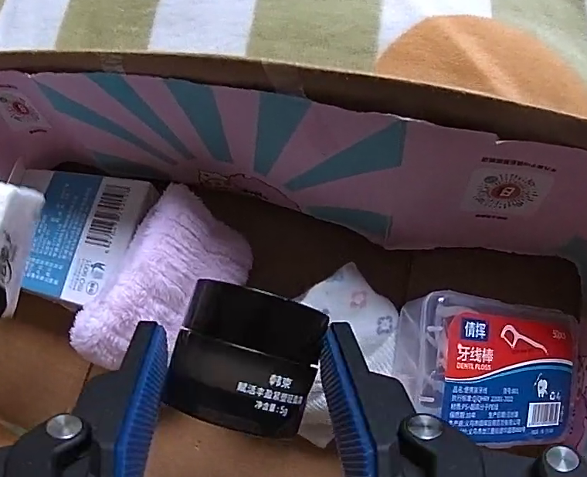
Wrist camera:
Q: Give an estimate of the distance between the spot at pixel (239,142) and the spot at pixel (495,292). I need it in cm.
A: 12.5 cm or so.
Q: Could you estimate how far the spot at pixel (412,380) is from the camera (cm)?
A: Somewhere near 15.4 cm.
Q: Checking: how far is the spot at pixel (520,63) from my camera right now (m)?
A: 0.220 m.
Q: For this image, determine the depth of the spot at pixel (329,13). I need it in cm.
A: It's roughly 24.3 cm from the lens.
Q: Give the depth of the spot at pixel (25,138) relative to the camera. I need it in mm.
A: Roughly 222 mm from the viewpoint.
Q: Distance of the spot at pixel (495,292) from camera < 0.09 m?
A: No
